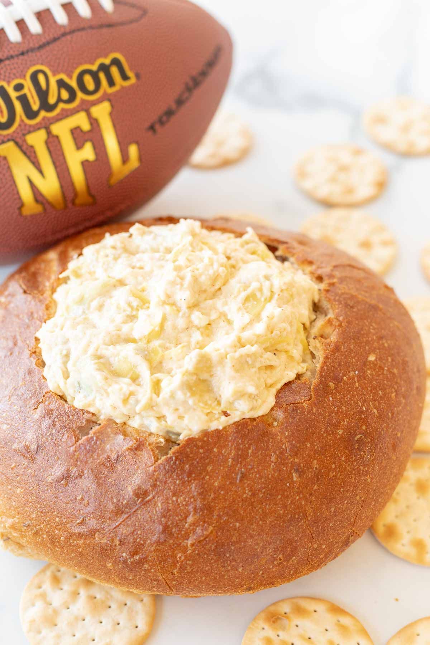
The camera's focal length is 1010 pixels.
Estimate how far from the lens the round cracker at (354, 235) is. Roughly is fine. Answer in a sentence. That's 66 cm.
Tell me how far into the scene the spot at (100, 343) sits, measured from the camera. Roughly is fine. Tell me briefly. Looks like 47 cm.
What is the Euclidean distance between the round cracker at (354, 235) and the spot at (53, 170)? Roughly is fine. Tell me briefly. Looks like 21 cm.
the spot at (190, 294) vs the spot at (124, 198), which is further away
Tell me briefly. Farther: the spot at (124, 198)
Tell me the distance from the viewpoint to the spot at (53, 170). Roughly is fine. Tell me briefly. Looks like 55 cm.
